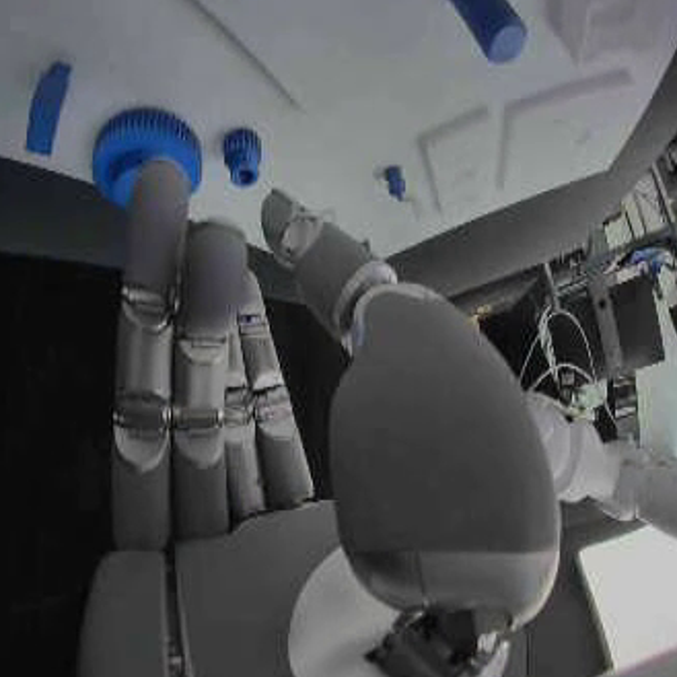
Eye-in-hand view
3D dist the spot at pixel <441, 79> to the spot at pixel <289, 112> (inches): 3.4
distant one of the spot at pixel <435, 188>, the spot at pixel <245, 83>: spot at pixel <435, 188>
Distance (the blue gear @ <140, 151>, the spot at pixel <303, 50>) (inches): 3.4
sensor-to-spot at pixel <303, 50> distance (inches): 3.8
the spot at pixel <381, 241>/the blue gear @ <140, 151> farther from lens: spot at pixel <381, 241>
